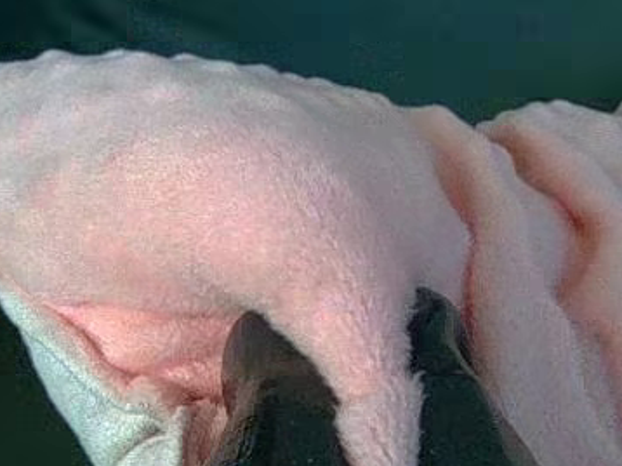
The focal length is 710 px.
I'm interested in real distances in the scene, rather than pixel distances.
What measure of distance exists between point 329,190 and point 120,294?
1.69 inches

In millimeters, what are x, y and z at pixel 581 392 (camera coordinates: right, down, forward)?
(37, 22, 94)

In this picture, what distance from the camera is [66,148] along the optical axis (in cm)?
11.1

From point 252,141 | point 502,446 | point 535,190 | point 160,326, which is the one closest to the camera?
point 502,446

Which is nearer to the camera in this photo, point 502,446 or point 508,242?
point 502,446

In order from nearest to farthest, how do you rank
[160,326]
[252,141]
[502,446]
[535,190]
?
[502,446]
[252,141]
[160,326]
[535,190]

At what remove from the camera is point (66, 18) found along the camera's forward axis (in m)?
0.446

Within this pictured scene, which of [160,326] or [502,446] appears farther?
[160,326]

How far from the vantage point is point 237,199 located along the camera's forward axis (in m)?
0.081

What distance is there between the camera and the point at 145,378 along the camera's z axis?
0.115 m

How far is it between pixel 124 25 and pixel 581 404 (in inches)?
16.34

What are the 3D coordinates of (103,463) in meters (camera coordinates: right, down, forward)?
(-0.036, 0.040, 0.119)

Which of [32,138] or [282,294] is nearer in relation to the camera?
[282,294]

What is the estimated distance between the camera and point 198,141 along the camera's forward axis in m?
0.089

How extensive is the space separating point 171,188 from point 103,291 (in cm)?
2.9

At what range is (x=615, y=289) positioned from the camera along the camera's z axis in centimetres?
11.6

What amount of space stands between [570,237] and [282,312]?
0.079 meters

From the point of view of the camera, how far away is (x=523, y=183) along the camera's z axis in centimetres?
13.7

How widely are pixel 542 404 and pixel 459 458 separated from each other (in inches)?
1.38

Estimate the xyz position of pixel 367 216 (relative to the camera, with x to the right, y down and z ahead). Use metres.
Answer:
(0.006, -0.002, 0.080)

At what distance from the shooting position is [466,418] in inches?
2.52

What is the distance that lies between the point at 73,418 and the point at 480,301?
7.5 centimetres

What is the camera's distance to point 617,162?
153mm
